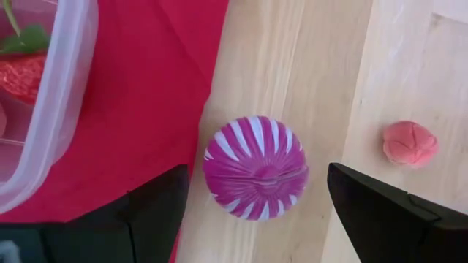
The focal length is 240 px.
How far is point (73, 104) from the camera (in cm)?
11.3
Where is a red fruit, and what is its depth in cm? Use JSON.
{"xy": [22, 69], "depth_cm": 10.1}
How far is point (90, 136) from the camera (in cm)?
12.9
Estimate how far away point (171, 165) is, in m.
0.14
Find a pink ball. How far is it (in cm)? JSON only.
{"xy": [410, 142], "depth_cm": 14.5}
